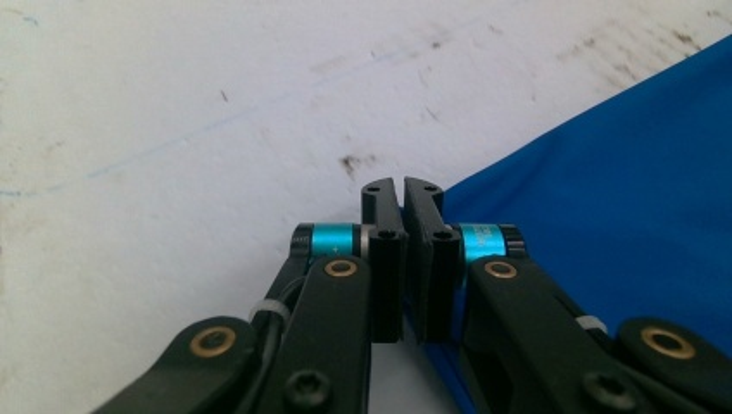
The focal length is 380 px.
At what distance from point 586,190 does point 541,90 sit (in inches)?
2.21

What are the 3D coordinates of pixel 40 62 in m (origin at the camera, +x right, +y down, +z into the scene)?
(-0.133, -0.059, 0.152)

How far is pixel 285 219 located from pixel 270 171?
0.020 meters

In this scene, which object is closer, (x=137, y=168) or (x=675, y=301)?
(x=675, y=301)

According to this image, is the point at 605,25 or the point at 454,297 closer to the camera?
the point at 454,297

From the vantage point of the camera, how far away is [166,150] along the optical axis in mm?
136

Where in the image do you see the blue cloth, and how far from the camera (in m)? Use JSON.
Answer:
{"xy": [622, 214], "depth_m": 0.122}

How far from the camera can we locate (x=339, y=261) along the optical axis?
0.249ft

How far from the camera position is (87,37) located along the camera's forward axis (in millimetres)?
160

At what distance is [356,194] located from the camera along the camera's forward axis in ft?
0.434

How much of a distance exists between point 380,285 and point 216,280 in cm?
5.9

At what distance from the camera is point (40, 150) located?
0.436 feet

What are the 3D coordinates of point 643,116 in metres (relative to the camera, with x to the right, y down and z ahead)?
(0.115, -0.038, 0.154)

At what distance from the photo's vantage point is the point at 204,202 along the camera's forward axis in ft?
0.418

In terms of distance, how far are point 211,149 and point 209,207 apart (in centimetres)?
2.4

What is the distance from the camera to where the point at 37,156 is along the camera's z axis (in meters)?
0.132

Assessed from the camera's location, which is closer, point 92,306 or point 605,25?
point 92,306

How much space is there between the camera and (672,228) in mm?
120
